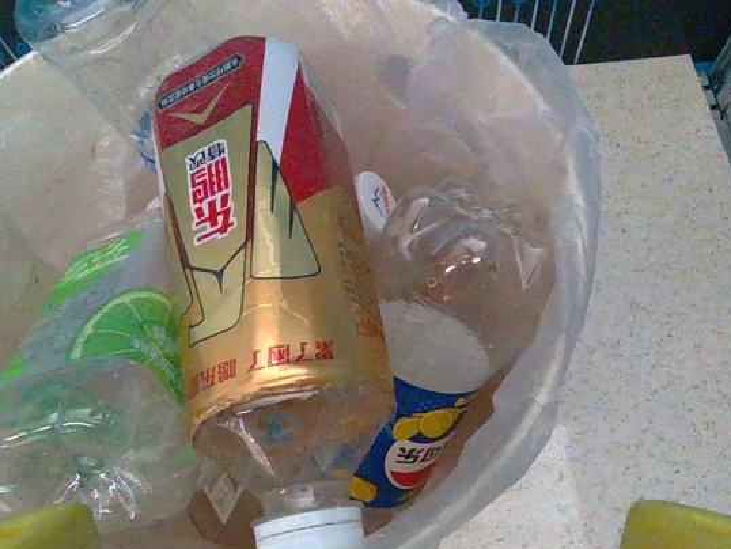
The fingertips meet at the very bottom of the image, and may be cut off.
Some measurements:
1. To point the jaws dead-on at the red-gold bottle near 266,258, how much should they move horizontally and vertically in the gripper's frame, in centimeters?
left: 2.5 / up: 2.5
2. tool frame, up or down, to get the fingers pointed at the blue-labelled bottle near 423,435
down
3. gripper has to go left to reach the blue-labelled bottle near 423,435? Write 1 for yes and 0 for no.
0
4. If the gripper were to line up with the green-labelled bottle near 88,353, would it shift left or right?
left
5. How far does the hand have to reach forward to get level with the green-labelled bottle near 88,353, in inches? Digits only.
2.9
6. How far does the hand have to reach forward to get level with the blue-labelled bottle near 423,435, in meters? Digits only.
0.114
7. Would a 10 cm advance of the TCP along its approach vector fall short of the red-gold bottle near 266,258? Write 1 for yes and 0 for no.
0
